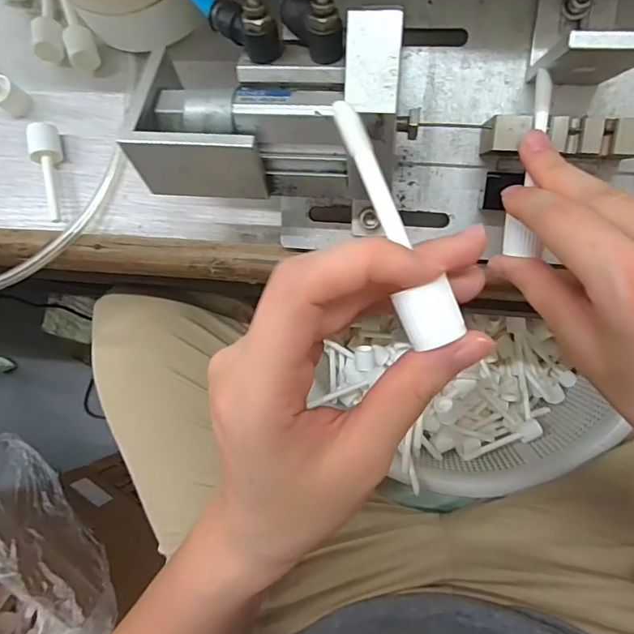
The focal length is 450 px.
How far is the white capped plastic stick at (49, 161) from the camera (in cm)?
29.4
